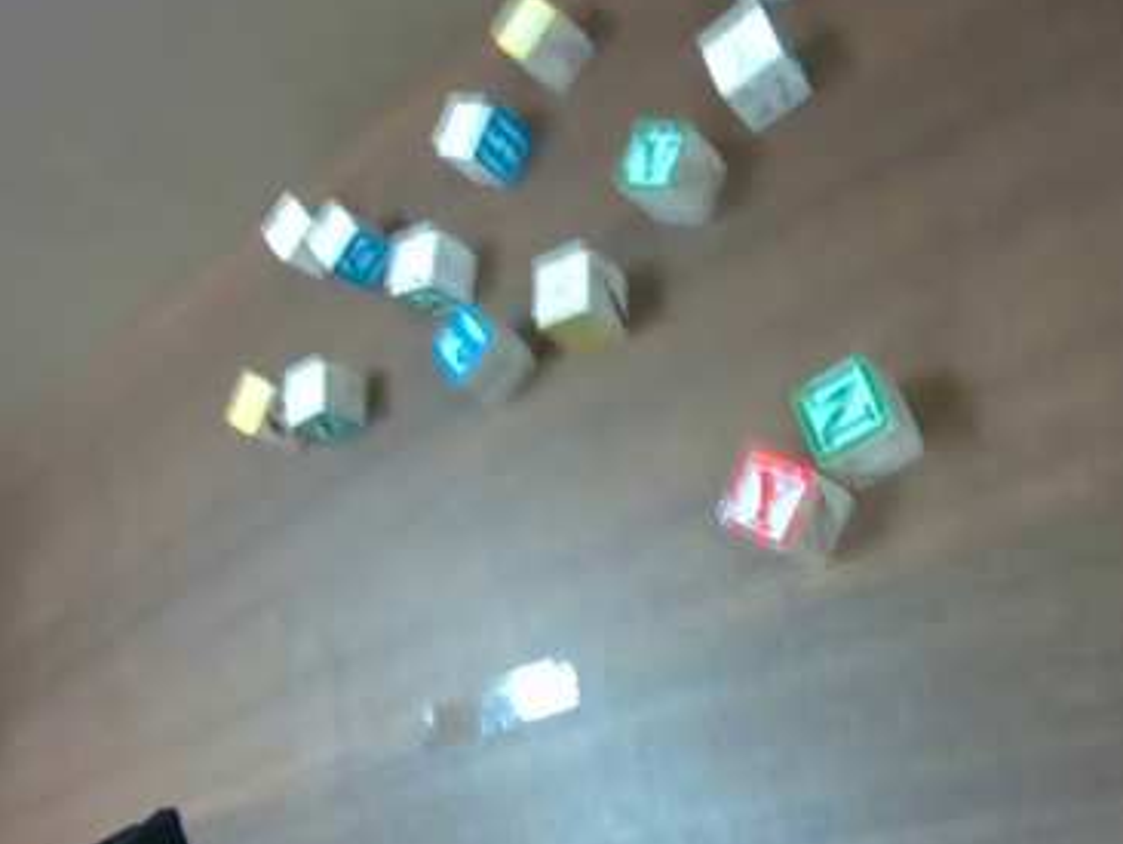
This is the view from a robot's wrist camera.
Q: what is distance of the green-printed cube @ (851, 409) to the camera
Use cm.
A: 33.9 cm
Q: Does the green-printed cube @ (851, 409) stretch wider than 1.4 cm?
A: yes
